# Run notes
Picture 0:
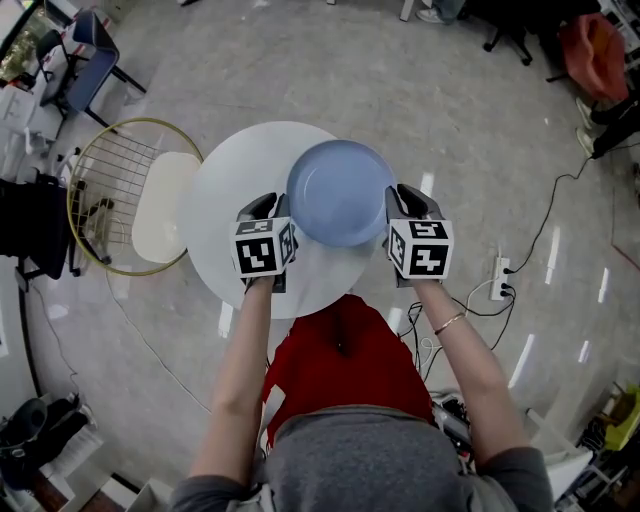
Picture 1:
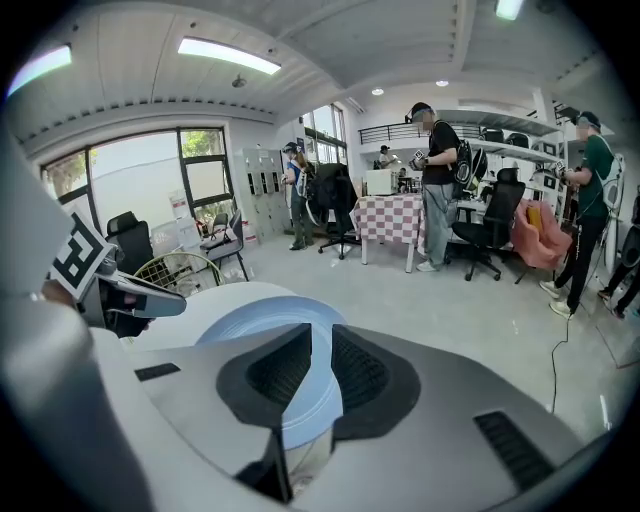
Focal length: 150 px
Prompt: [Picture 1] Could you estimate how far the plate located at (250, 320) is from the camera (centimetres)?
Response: 27 centimetres, roughly.

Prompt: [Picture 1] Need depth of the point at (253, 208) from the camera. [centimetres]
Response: 268 centimetres.

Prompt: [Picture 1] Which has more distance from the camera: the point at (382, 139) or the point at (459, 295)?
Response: That's the point at (382, 139).

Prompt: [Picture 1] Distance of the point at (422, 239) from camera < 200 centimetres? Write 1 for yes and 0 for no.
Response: 1

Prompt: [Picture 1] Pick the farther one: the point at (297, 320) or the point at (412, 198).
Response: Probably the point at (412, 198).

